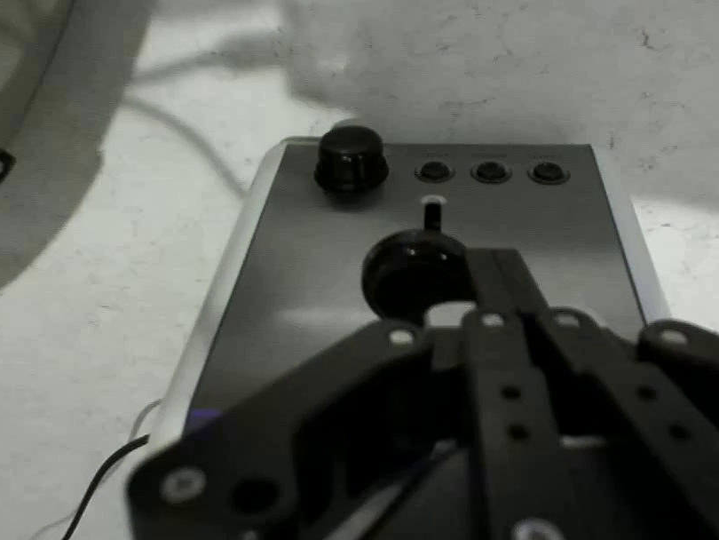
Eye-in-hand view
1. 0.014 metres: is the dial wider than that? (yes/no)
Yes
2. Find the depth of the dial. Measure in metres.
0.24 metres
